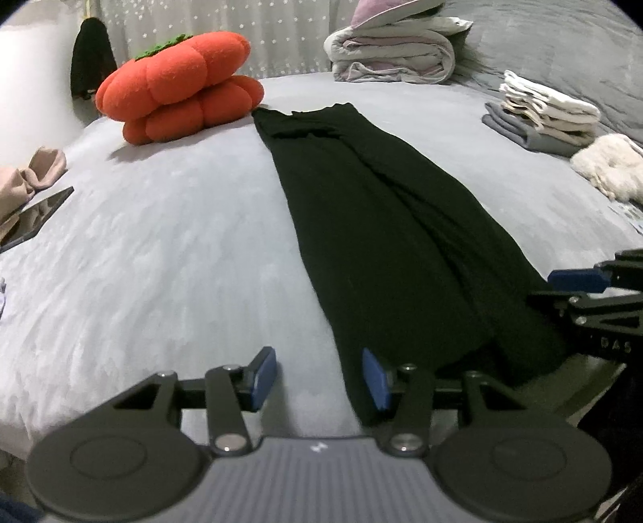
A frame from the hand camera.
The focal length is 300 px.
The spot at pixel (253, 376) appears at a camera distance of 10.5 cm.
Between the spot at pixel (506, 103) and the spot at pixel (283, 396), the nearer to the camera turns out to be the spot at pixel (283, 396).
The distance separating the spot at pixel (253, 376) and the spot at pixel (366, 128) is roughly 46.6 cm.
The spot at pixel (206, 126) has a depth from the camera of 58.5 cm.
In the real scene, the spot at pixel (506, 103) and the spot at pixel (203, 366) are separated by 72.2 cm, point to point.
The direct distance between the spot at pixel (283, 396) and the spot at pixel (206, 126) works out to 65.0 cm.
The distance between the lens and the spot at pixel (366, 128) is 45.2 cm.
The camera is separated from the spot at pixel (203, 366) by 16.3 cm.
